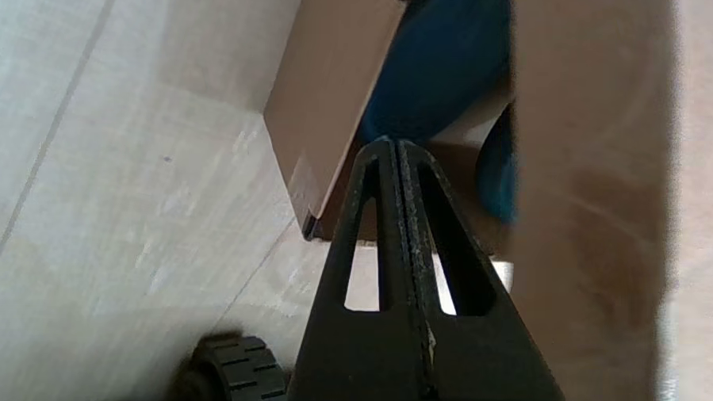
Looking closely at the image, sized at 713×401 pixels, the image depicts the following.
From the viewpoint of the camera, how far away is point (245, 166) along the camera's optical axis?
37.3cm

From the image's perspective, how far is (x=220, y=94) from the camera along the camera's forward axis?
32.6 centimetres

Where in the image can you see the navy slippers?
(444, 62)

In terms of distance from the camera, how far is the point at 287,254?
0.460m

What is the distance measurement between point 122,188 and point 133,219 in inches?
1.23

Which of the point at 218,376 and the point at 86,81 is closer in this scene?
the point at 86,81

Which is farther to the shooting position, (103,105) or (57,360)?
(57,360)

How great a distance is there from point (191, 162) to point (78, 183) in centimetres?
7.1

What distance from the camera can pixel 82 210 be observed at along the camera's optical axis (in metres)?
0.341

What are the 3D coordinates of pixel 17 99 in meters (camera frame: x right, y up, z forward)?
(-0.187, 0.056, 0.277)

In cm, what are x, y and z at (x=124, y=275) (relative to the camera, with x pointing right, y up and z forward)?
(-17.9, -5.8, 39.7)

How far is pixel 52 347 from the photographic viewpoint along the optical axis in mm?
416

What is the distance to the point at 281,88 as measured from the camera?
12.43 inches

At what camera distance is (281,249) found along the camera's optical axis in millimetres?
451

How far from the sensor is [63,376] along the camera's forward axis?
0.446 meters

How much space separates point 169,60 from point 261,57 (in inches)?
2.18

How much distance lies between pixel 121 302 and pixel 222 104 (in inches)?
7.72

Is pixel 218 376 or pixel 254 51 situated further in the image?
pixel 218 376
